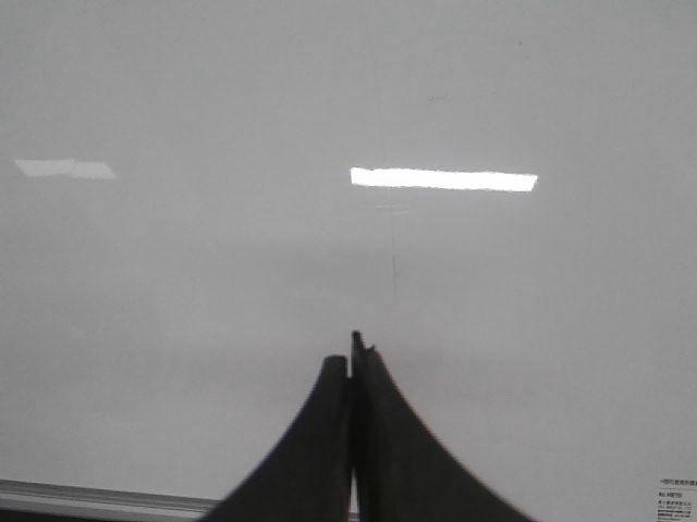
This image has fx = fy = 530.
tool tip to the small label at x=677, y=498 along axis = 5.6 inches
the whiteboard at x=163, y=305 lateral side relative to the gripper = left
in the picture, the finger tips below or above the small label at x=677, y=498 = above
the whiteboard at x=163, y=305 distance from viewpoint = 12.9 inches
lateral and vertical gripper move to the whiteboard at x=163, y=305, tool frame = 4.5 inches to the left; 3.0 inches down
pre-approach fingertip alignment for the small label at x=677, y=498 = 7.4 inches to the right; 6.8 inches down
